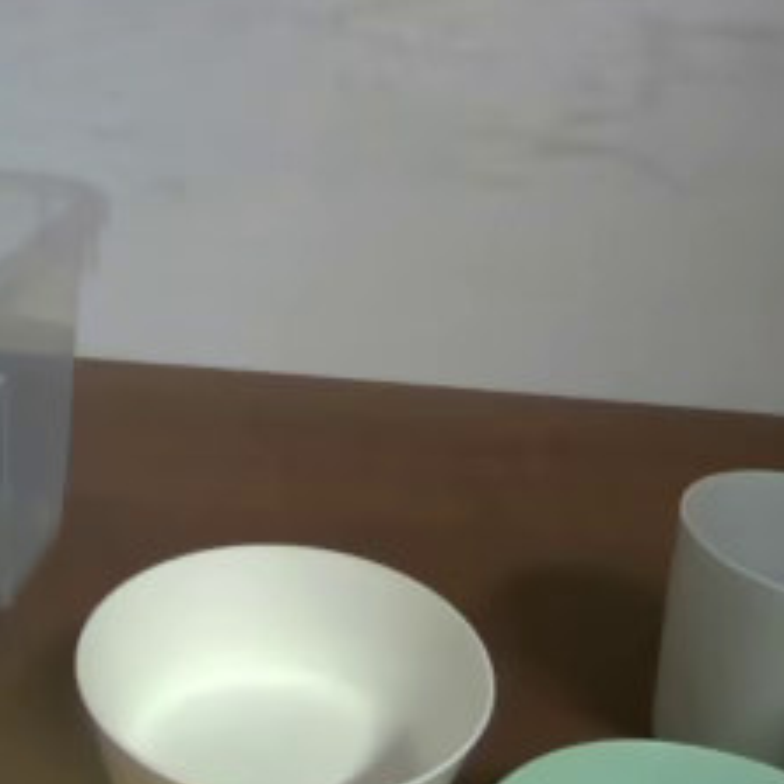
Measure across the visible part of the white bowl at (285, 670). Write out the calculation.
True size ≈ 11.7 cm
Edge pixels: (79, 647), (484, 727)
Apparent size = sqrt((484 - 79)^2 + (727 - 647)^2) = 413 px
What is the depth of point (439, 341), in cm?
60.5
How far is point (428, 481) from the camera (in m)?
0.52
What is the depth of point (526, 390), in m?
0.61
